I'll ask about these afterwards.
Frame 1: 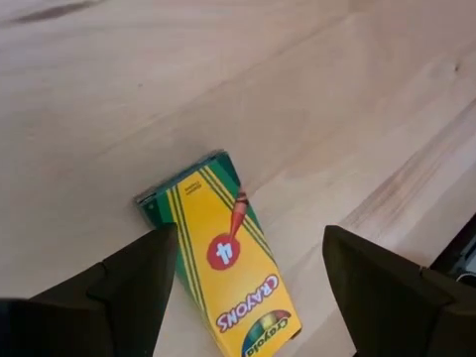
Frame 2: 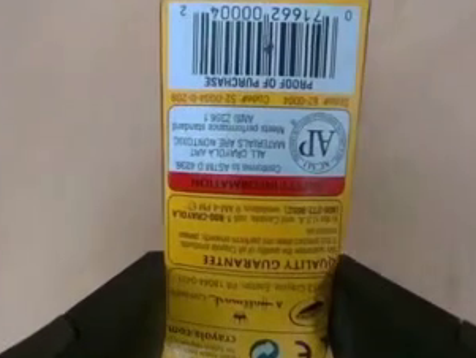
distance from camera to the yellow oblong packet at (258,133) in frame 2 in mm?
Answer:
91 mm.
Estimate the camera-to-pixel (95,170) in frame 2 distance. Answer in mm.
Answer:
133 mm.
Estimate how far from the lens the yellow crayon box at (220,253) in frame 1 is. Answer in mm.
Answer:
129 mm.
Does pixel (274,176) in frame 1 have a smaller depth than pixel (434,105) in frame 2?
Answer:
No.
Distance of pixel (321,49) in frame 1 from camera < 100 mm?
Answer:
No.
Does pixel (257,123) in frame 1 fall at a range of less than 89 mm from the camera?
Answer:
No.
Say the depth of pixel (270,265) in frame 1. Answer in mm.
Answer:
144 mm.
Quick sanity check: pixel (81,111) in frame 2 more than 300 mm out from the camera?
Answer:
No.
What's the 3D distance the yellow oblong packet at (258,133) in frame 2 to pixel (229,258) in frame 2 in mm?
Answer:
24 mm.
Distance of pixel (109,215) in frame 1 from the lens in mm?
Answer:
112 mm.
